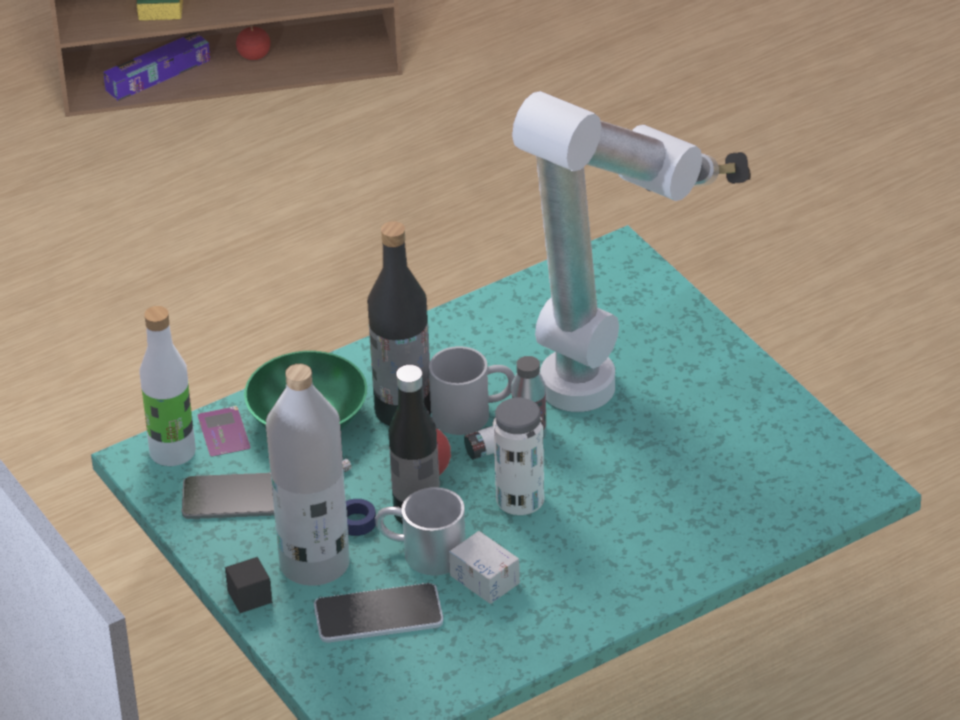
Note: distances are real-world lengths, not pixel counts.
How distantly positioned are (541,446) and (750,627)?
2.830 feet

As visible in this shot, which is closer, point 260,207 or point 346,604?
point 346,604

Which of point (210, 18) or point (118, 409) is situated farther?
point (210, 18)

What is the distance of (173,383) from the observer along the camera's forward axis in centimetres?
428.6

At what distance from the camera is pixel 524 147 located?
13.605 feet

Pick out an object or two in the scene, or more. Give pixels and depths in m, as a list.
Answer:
- mug (428, 528): 4.160 m
- phone (227, 496): 4.315 m

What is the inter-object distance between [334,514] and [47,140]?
1.950 metres

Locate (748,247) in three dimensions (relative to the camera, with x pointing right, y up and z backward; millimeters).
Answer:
(445, 186, -5639)

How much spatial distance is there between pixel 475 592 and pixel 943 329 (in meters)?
1.527

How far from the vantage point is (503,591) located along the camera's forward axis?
13.698 ft

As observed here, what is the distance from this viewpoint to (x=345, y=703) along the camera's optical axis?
13.285ft

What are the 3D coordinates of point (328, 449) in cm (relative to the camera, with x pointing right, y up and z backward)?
(-18.1, -10.7, -406.9)

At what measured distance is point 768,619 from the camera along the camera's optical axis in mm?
4988

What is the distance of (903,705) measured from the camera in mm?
4851

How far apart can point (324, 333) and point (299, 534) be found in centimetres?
138.2

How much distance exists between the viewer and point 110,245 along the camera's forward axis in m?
5.691

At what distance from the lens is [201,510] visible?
14.096ft

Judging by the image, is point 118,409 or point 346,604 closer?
point 346,604
